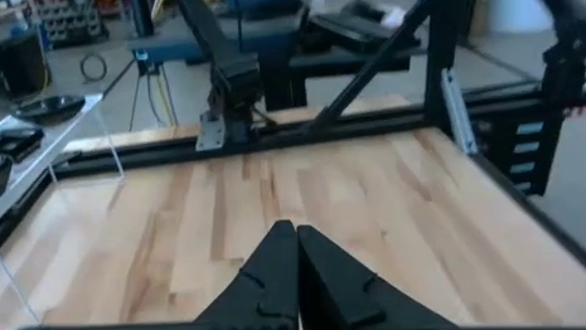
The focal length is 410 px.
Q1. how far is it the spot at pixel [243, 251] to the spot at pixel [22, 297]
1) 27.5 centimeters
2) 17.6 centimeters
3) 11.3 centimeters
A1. 1)

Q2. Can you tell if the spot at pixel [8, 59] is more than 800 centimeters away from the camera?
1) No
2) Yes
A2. 1)

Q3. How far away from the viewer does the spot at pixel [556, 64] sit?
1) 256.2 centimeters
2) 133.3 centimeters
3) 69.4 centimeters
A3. 3)

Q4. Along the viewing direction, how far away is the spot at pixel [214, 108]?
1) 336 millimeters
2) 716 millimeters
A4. 2)

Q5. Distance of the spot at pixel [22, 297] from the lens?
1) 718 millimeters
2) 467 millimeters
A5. 2)

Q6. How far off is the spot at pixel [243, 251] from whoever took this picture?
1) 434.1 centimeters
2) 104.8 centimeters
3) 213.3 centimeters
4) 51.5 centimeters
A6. 4)

